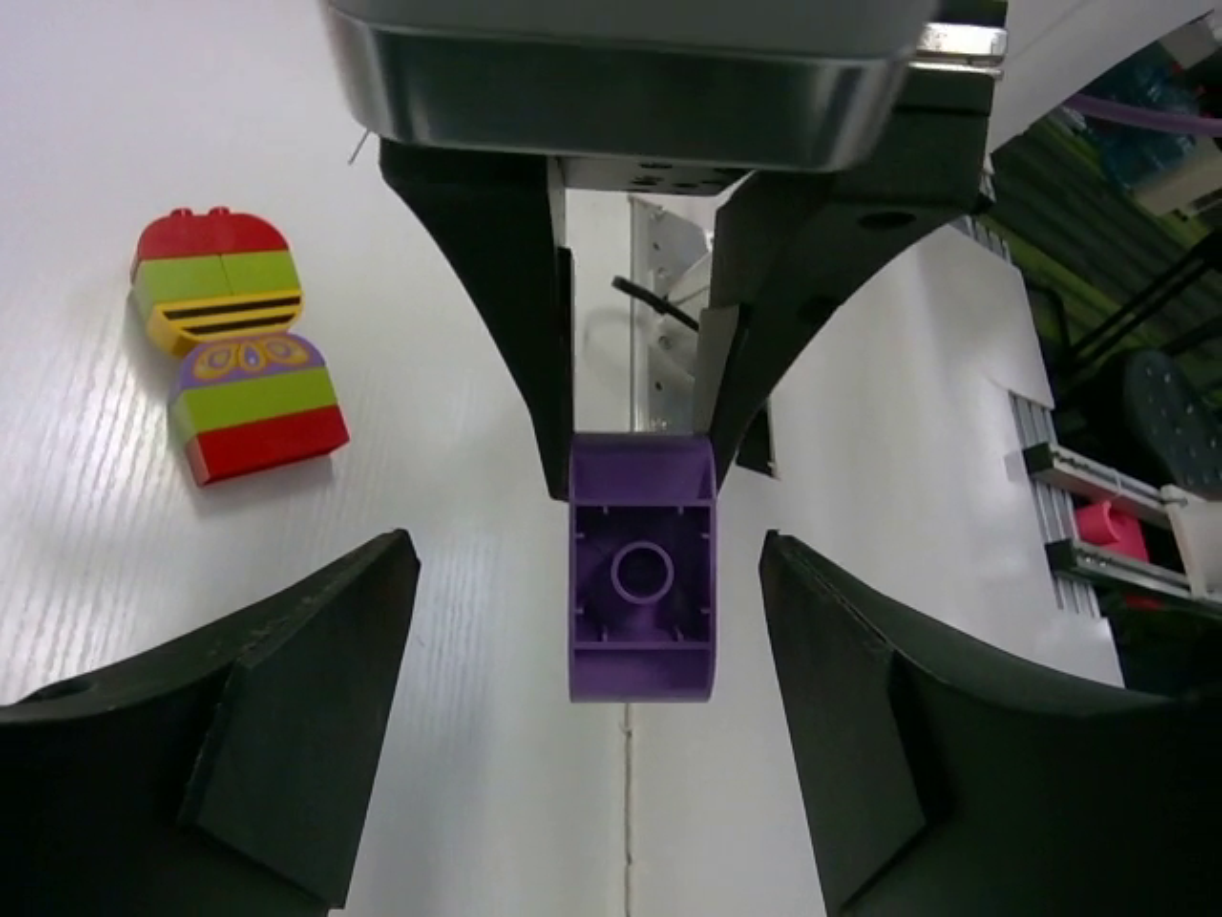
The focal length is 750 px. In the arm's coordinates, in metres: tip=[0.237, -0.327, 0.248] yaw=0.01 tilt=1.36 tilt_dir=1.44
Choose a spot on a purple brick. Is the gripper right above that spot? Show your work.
Purple brick: pixel (642, 488)
Spot straight below the gripper: (553, 570)
Error right in the image ≈ 0.014 m
Error up in the image ≈ 0.017 m
Image right, in the arm's axes = (cos(yaw), sin(yaw)) = (cos(0.01), sin(0.01)) = (1.000, 0.010)
Image up, in the arm's axes = (-sin(yaw), cos(yaw)) = (-0.010, 1.000)
Move = error right * image right + error up * image up = 0.014 * (1.000, 0.010) + 0.017 * (-0.010, 1.000) = (0.014, 0.017) m
Goal = tip + move = (0.237, -0.327) + (0.014, 0.017) = (0.251, -0.310) m
Length of the move = sqrt(0.014^2 + 0.017^2) = 0.022 m
Lined up (within 0.02 m)? 0.022 >= 0.02, so no
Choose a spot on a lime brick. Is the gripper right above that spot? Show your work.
Lime brick: pixel (287, 392)
Spot straight below the gripper: (553, 570)
Error right in the image ≈ -0.045 m
Error up in the image ≈ 0.129 m
Image right, in the arm's axes = (cos(yaw), sin(yaw)) = (cos(0.01), sin(0.01)) = (1.000, 0.010)
Image up, in the arm's axes = (-sin(yaw), cos(yaw)) = (-0.010, 1.000)
Move = error right * image right + error up * image up = -0.045 * (1.000, 0.010) + 0.129 * (-0.010, 1.000) = (-0.046, 0.129) m
Goal = tip + move = (0.237, -0.327) + (-0.046, 0.129) = (0.191, -0.198) m
Length of the move = sqrt((-0.046)^2 + 0.129^2) = 0.137 m
Lined up (within 0.02 m)? 0.137 >= 0.02, so no
